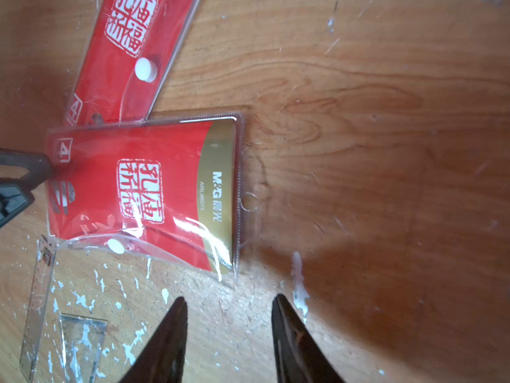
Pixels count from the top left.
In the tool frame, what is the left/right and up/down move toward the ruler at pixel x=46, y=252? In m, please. Left 0.185 metres, down 0.066 metres
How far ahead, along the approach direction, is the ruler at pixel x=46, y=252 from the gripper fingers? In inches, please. Approx. 4.0 inches
